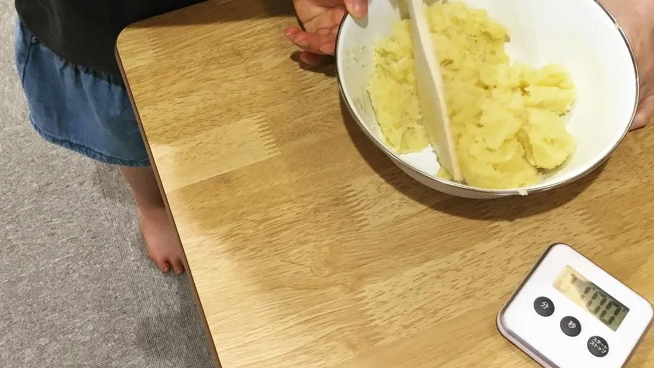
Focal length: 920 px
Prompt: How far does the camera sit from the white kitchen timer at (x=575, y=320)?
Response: That's 21.1 in.

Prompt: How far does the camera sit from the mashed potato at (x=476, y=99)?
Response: That's 23.9 in.

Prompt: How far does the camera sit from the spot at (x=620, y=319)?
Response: That's 21.1 in.

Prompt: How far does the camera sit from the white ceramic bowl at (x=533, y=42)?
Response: That's 25.6 in.

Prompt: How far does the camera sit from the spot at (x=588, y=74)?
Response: That's 24.5 in.

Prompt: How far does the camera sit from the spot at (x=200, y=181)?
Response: That's 23.0 in.

